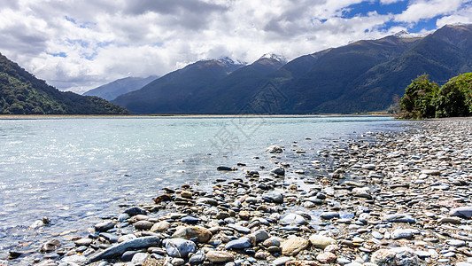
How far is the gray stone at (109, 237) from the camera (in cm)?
470.7
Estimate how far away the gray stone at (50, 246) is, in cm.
448.8
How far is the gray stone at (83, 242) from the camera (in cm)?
459.0
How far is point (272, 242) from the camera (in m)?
4.383
